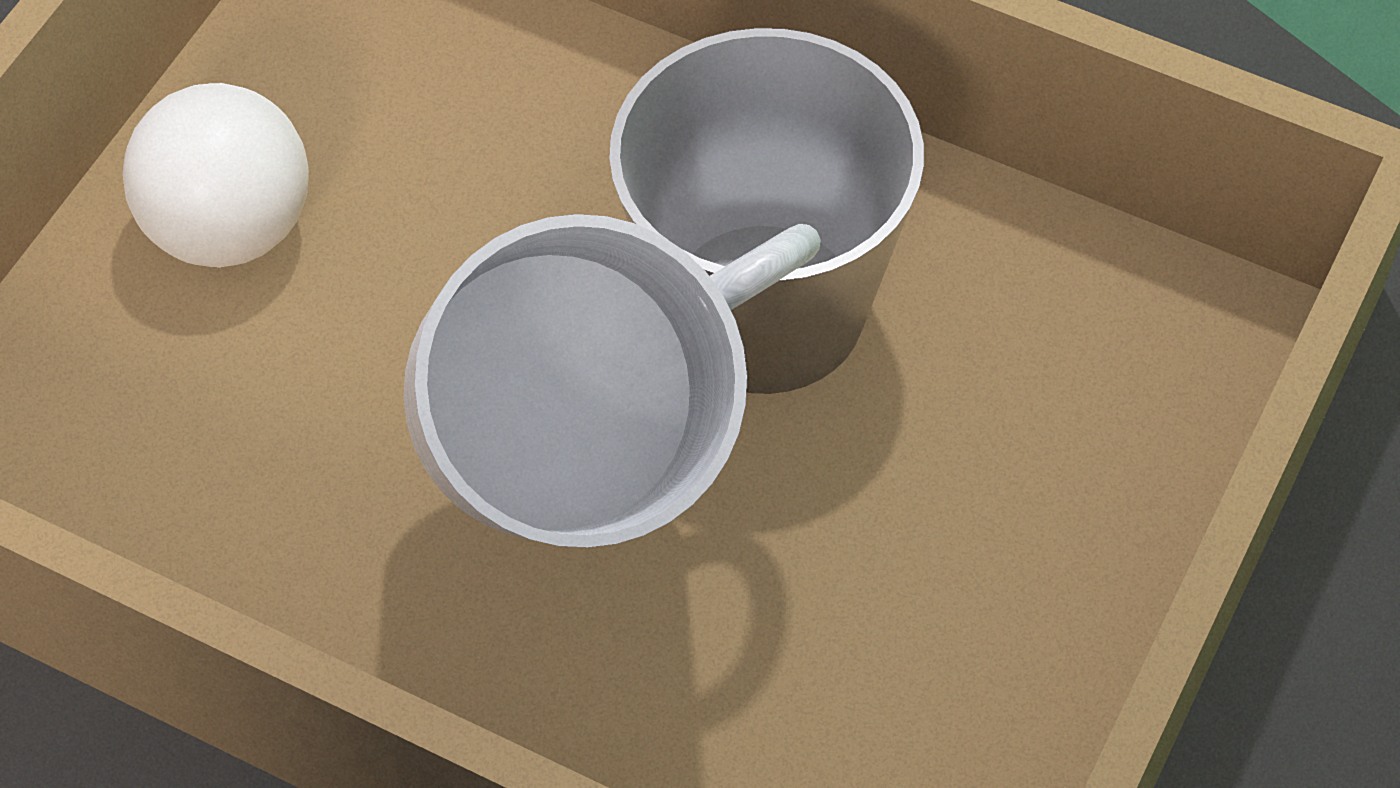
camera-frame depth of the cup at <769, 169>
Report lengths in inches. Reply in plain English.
I'd say 33.6 inches.
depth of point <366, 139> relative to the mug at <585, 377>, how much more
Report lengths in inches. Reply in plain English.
4.8 inches more distance.
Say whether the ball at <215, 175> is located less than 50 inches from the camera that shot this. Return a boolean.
true
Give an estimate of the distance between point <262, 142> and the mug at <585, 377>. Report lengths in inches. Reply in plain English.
Around 5.4 inches, point to point.
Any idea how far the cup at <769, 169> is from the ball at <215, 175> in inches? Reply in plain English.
Approximately 6.7 inches.
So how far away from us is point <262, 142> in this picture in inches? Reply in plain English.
Somewhere near 32.8 inches.
